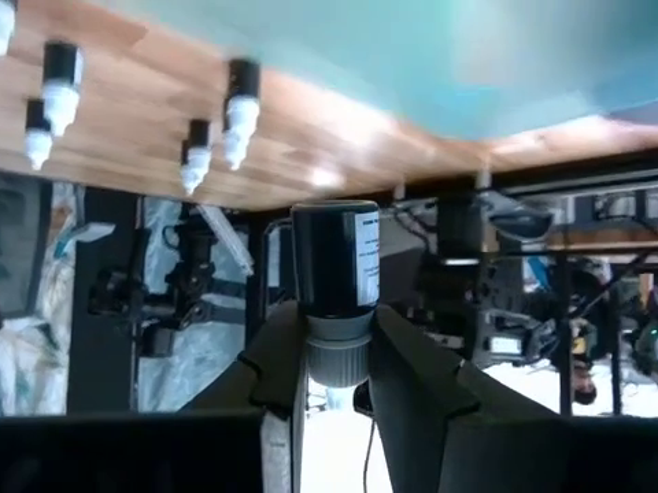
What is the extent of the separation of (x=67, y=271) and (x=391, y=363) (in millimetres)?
2334

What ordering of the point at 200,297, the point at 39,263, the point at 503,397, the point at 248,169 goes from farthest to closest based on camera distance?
the point at 39,263
the point at 200,297
the point at 248,169
the point at 503,397

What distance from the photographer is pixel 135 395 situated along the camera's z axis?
219.5 centimetres

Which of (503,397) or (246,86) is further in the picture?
(246,86)

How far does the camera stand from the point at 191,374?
2.344 m

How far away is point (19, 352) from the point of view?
1.928m

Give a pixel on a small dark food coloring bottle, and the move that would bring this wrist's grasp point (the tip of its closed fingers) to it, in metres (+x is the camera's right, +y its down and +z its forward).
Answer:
(337,260), offset (-0.003, -0.017, -0.019)

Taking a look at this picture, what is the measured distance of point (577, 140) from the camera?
0.387m

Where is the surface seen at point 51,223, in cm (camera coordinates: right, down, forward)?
(-128.1, -10.4, 197.0)

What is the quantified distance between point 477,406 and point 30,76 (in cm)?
32.2

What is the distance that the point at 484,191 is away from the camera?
0.486 m

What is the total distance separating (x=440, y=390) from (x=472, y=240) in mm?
475

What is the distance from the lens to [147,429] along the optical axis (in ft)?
0.109

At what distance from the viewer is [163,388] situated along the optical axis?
226.8 centimetres

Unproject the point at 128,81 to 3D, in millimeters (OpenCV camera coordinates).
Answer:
(-129, -106, 279)

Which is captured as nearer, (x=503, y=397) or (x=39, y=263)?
(x=503, y=397)

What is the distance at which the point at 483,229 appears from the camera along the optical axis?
0.524 metres

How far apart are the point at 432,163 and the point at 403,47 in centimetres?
23.7
